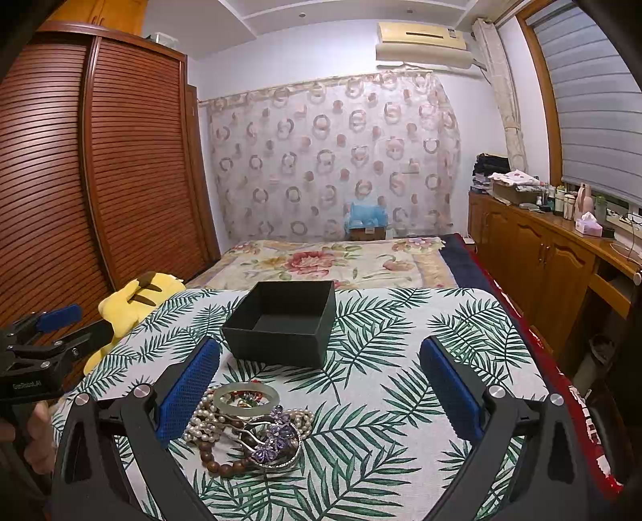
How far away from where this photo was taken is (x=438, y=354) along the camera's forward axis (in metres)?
0.088

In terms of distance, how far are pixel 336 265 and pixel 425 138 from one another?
145.9 cm

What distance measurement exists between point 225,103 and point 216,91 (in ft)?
0.684

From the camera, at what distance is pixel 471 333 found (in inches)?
11.66

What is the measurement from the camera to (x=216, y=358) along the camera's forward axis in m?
0.104

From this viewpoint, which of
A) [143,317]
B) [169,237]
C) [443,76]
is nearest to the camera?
[143,317]

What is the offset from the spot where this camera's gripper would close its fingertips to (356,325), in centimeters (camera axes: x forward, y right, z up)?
(22.9, 5.3, -4.4)

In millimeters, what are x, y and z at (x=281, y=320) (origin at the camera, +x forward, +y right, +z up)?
(389, -60, -81)

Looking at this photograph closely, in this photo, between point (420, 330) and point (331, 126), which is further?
point (331, 126)

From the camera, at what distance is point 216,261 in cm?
144.3

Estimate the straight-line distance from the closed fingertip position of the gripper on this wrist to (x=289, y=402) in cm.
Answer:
16.4

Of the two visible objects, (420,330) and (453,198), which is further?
(453,198)

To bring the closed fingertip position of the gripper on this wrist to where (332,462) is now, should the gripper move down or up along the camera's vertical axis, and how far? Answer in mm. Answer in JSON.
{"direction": "down", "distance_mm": 138}

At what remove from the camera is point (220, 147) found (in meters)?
2.039

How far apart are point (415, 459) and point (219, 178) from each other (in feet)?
8.250

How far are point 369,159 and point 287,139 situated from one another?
0.743m

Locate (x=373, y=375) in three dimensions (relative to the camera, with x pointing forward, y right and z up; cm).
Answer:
(26.7, 6.4, -12.3)

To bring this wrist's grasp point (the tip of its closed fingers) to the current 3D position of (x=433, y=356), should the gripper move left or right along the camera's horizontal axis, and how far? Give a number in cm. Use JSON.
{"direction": "right", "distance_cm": 4.7}

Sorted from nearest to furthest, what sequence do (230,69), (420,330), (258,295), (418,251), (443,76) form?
(420,330) → (258,295) → (418,251) → (443,76) → (230,69)

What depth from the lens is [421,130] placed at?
1.742 m

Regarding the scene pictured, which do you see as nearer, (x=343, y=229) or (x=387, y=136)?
(x=387, y=136)

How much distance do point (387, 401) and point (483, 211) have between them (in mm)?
2005

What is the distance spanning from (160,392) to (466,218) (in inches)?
96.81

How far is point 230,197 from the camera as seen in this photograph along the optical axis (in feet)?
7.335

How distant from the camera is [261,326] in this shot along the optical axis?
38.0 centimetres

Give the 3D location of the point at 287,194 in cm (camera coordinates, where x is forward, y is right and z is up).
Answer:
(216.8, -29.4, 69.2)

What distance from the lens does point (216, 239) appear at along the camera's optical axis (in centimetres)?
232.2
